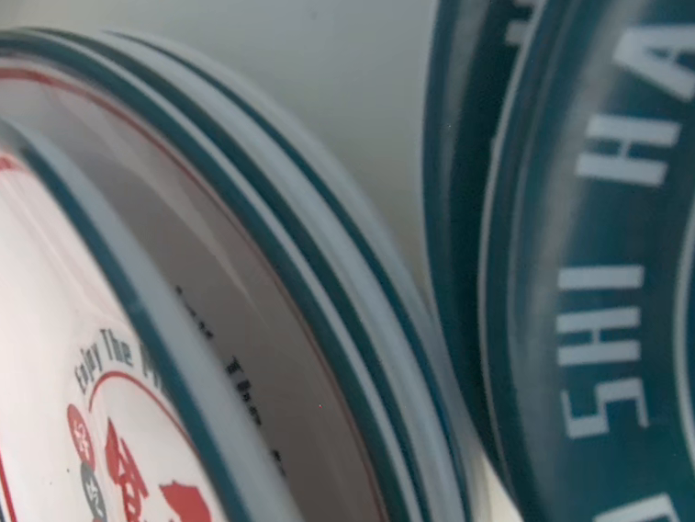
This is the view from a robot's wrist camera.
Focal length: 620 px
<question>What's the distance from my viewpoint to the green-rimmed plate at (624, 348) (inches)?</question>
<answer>3.8 inches.</answer>
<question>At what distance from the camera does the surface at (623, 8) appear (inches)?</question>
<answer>3.4 inches.</answer>
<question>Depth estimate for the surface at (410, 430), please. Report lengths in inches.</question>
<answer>3.8 inches.</answer>
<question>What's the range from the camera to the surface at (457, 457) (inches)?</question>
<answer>4.1 inches.</answer>
